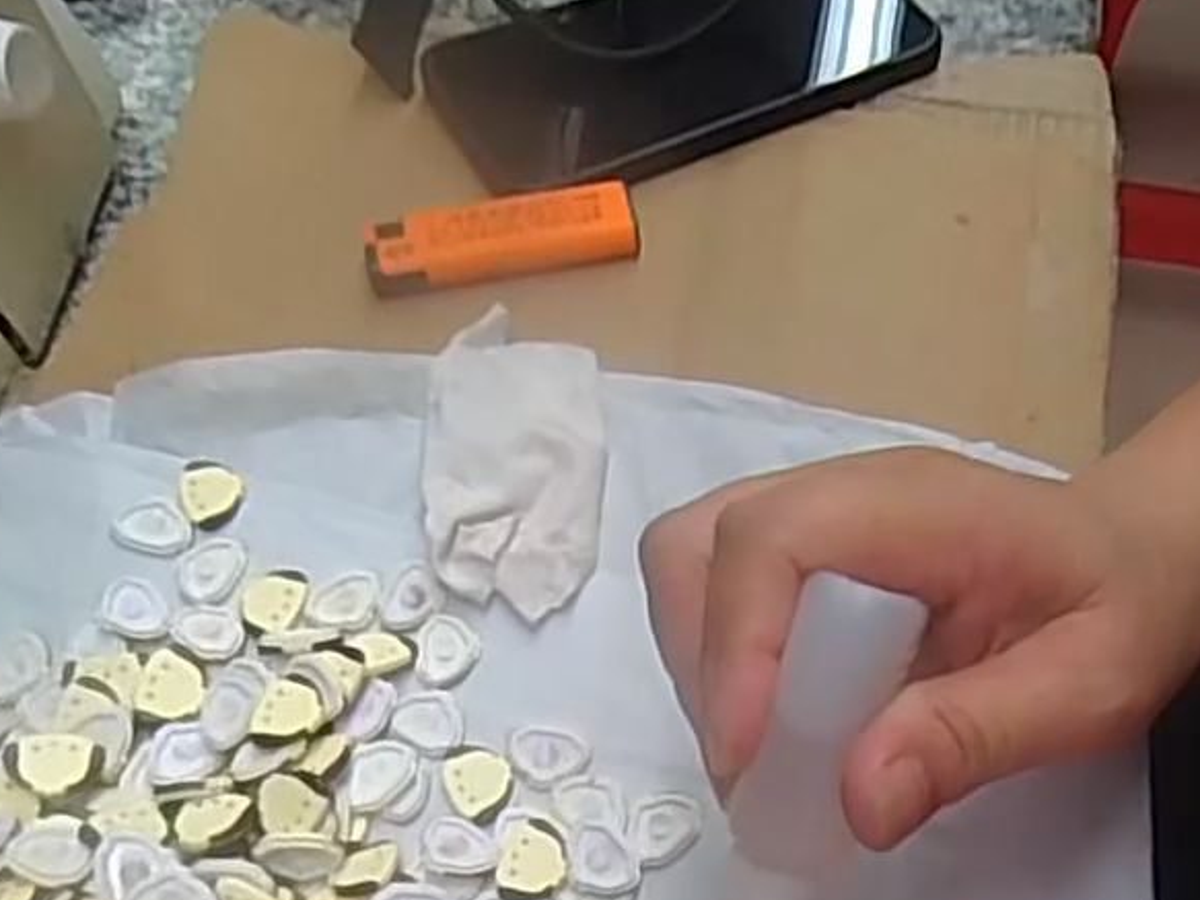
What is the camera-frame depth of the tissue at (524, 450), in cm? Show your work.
Edges: (500, 311), (468, 604)
Actual span parallel to the image plane ≈ 7.9 cm
Span in pixels = √((500 - 468)² + (604 - 311)²) = 295 px
Focal length ≈ 1350 px
Depth = focal length · actual span / span in pixels = 1350 · 7.9 / 295 = 36.2 cm
